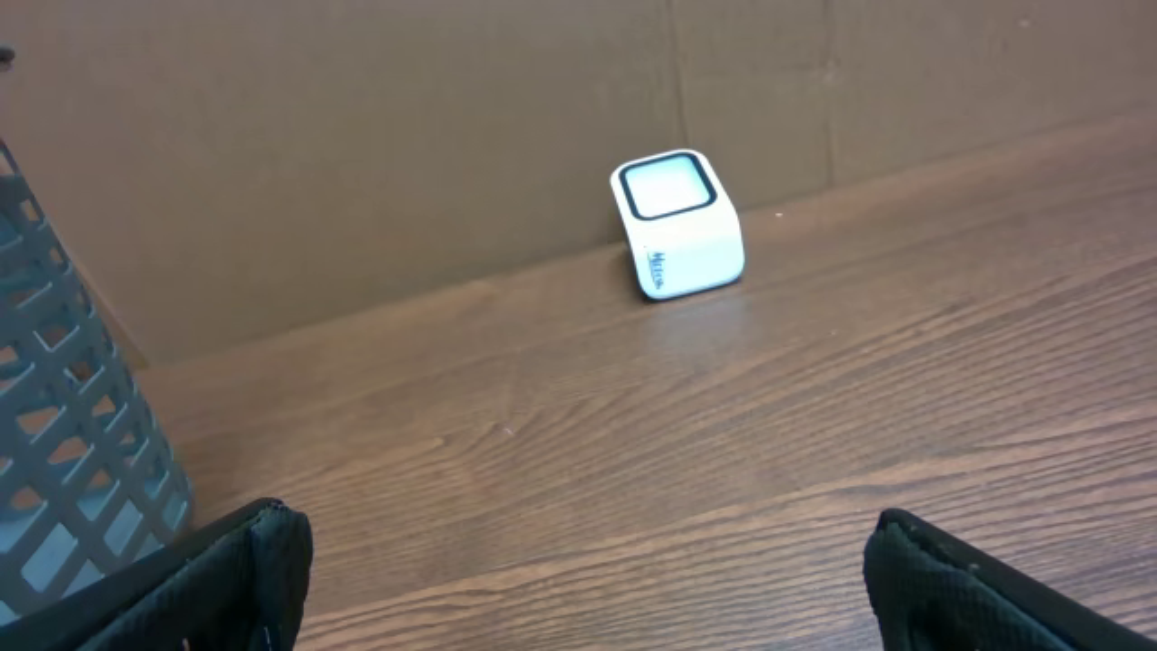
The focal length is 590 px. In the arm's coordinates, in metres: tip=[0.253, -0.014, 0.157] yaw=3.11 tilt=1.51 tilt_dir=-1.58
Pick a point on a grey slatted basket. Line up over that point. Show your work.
Grey slatted basket: at (94, 481)
Spot straight below the gripper: below the picture
Gap right in the picture ~ -0.252 m
Gap up in the picture ~ 0.134 m
Picture right, in the arm's axes = (cos(yaw), sin(yaw)) = (cos(3.11), sin(3.11)) = (-1.000, 0.032)
Picture up, in the arm's axes = (-sin(yaw), cos(yaw)) = (-0.032, -1.000)
Move = gap right * picture right + gap up * picture up = -0.252 * (-1.000, 0.032) + 0.134 * (-0.032, -1.000) = (0.248, -0.142) m
Goal = tip + move = (0.253, -0.014) + (0.248, -0.142) = (0.501, -0.156) m
Distance to move = sqrt(0.248**2 + (-0.142)**2) = 0.286 m
Lined up before the move (within 0.02 m)? 0.286 >= 0.02, so no
